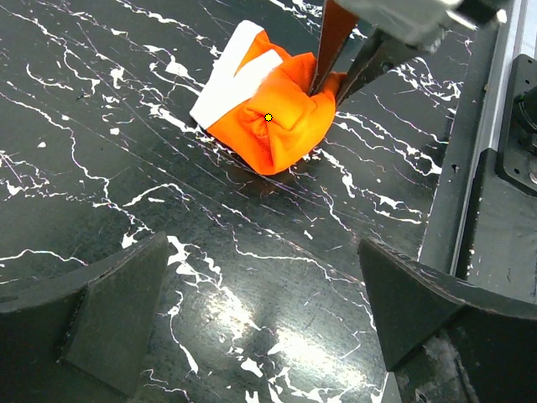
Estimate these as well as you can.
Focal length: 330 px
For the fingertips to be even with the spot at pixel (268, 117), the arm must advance eleven centimetres.
